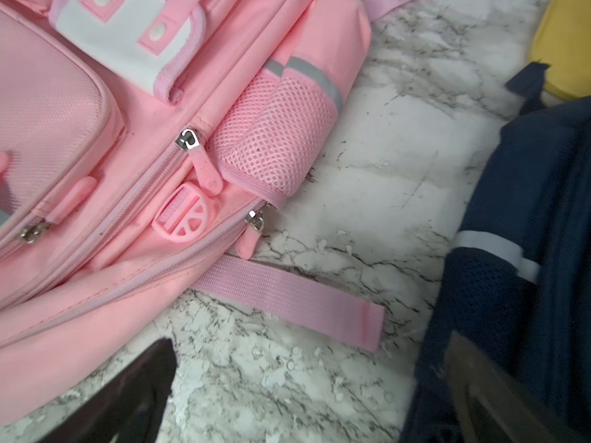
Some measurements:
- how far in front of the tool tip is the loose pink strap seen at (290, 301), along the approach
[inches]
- Around 2.9 inches forward.
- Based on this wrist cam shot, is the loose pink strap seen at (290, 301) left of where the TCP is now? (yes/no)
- yes
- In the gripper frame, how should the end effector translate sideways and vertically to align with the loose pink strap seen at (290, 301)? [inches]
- It's 0.6 inches left and 2.0 inches down in the gripper's frame.
